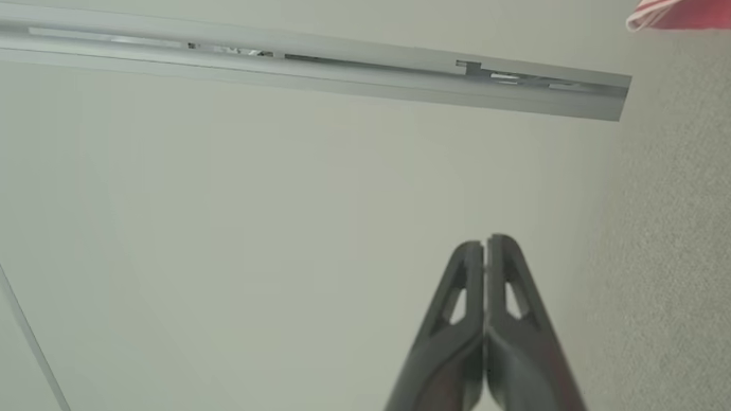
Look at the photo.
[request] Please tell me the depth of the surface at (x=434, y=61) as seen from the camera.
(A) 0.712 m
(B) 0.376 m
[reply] (A) 0.712 m
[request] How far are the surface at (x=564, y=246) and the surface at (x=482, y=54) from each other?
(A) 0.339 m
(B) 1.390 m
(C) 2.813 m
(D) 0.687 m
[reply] (A) 0.339 m
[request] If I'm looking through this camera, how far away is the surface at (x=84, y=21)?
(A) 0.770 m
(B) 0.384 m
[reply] (A) 0.770 m
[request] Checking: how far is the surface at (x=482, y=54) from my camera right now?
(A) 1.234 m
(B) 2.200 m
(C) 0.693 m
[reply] (C) 0.693 m
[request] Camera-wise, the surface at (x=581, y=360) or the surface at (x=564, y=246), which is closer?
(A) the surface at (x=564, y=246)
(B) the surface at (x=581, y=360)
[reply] (B) the surface at (x=581, y=360)
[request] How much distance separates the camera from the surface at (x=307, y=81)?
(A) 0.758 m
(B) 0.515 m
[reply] (A) 0.758 m
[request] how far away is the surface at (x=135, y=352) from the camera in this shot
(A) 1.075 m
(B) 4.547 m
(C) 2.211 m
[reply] (A) 1.075 m
